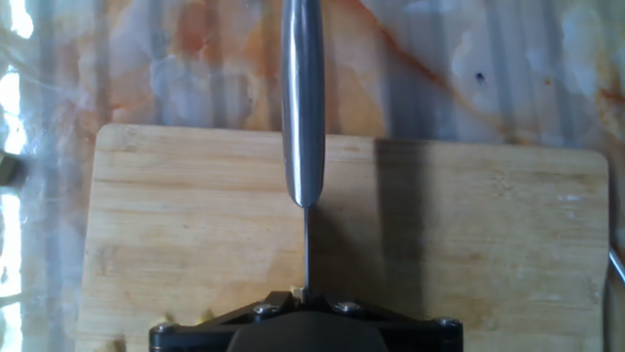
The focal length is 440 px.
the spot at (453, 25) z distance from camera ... 31 cm
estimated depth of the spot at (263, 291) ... 28 cm
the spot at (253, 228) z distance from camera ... 28 cm
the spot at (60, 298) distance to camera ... 30 cm
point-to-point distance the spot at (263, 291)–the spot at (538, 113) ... 22 cm
